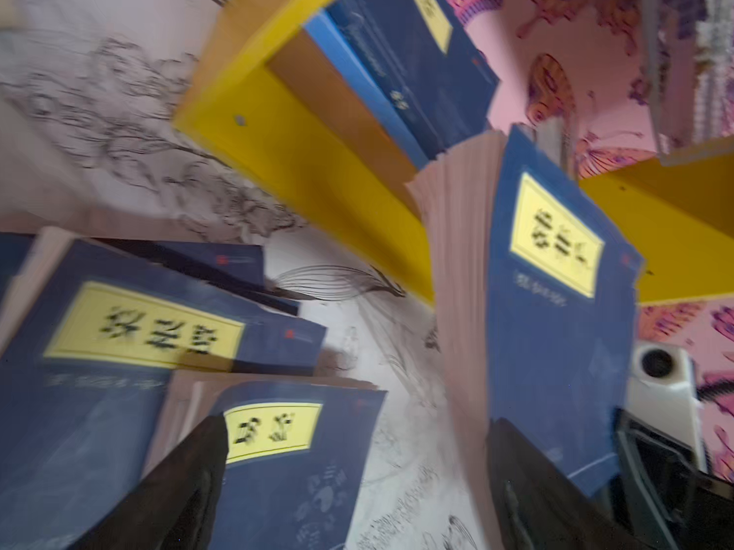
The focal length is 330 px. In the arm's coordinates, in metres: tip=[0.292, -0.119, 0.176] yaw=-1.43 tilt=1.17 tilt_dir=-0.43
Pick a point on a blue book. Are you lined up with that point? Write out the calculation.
Blue book: at (34, 458)
Where the gripper would land if lowered straight down: (145, 428)
Gap right in the image ≈ -0.041 m
Gap up in the image ≈ -0.008 m
Image right, in the arm's axes = (cos(yaw), sin(yaw)) = (cos(-1.43), sin(-1.43)) = (0.140, -0.990)
Image up, in the arm's axes = (-sin(yaw), cos(yaw)) = (0.990, 0.140)
Move = gap right · image right + gap up · image up = -0.041 · (0.140, -0.990) + (-0.008) · (0.990, 0.140) = (-0.014, 0.039) m
New position = tip + move = (0.292, -0.119) + (-0.014, 0.039) = (0.278, -0.080) m
Distance to move = √((-0.014)² + 0.039²) = 0.041 m
Lined up (within 0.02 m)? 0.041 ≥ 0.02, so no
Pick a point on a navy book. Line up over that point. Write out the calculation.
Navy book: at (565, 266)
Where the gripper would land if lowered straight down: (145, 428)
Gap right in the image ≈ 0.090 m
Gap up in the image ≈ 0.063 m
Image right, in the arm's axes = (cos(yaw), sin(yaw)) = (cos(-1.43), sin(-1.43)) = (0.140, -0.990)
Image up, in the arm's axes = (-sin(yaw), cos(yaw)) = (0.990, 0.140)
Move = gap right · image right + gap up · image up = 0.090 · (0.140, -0.990) + 0.063 · (0.990, 0.140) = (0.075, -0.080) m
New position = tip + move = (0.292, -0.119) + (0.075, -0.080) = (0.367, -0.199) m
Distance to move = √(0.075² + (-0.080)²) = 0.110 m
Lined up already (within 0.02 m)? 0.110 ≥ 0.02, so no
